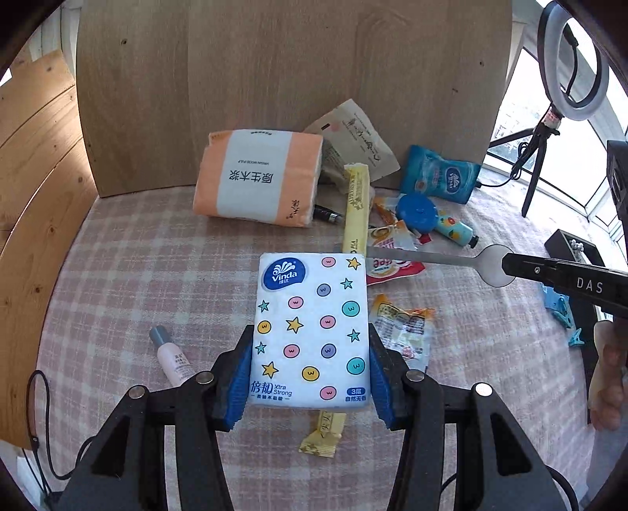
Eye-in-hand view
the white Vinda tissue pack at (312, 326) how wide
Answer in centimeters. 4.7 cm
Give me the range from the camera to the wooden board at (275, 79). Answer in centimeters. 18.5 cm
